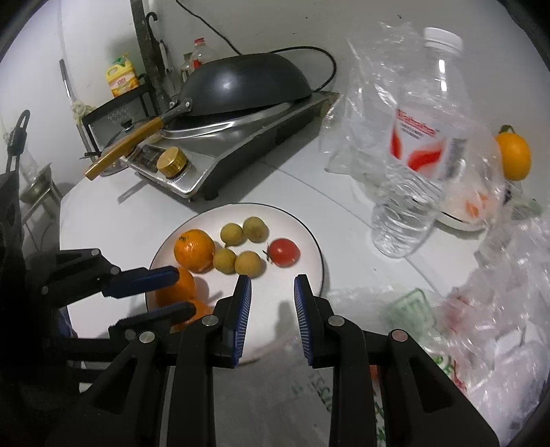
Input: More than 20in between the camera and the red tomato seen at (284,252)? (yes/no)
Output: no
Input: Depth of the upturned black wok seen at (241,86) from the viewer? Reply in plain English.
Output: The camera sees the upturned black wok seen at (241,86) at a depth of 12.1in.
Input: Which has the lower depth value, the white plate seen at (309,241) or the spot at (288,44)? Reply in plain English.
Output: Measured from the camera, the closer of the white plate seen at (309,241) and the spot at (288,44) is the white plate seen at (309,241).
